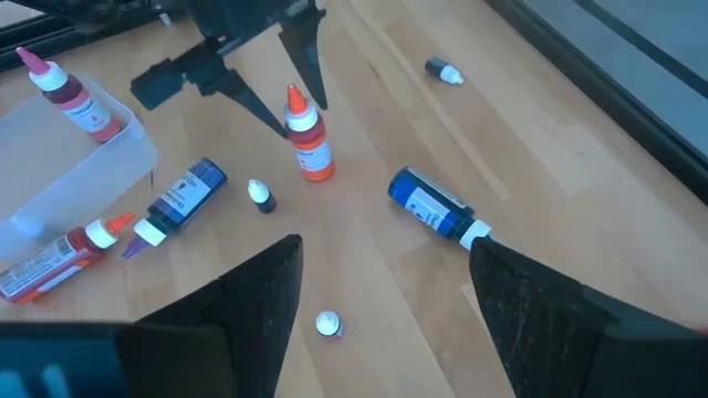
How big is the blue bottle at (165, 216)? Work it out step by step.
Real size ≈ 12.3 cm
Edge pixels: (124, 258), (217, 165)
Size in pixels = √((217 − 124)² + (258 − 165)²) = 132 px
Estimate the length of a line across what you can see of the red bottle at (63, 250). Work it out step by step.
Real size ≈ 3.4 cm
Edge pixels: (57, 238), (76, 271)
Size in pixels = √((76 − 57)² + (271 − 238)²) = 38 px
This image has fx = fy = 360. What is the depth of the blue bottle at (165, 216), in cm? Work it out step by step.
Distance = focal length × real size ÷ size in pixels = 360 × 12.3 ÷ 132 = 33.5 cm
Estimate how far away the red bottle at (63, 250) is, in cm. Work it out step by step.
Distance = focal length × real size ÷ size in pixels = 360 × 3.4 ÷ 38 = 32.2 cm
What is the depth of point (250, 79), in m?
0.462
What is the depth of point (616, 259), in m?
0.312
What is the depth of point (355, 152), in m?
0.391
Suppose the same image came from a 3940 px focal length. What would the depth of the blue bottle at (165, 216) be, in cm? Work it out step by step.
Distance = focal length × real size ÷ size in pixels = 3940 × 12.3 ÷ 132 = 367.1 cm
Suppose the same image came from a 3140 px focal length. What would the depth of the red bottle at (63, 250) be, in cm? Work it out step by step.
Distance = focal length × real size ÷ size in pixels = 3140 × 3.4 ÷ 38 = 280.9 cm
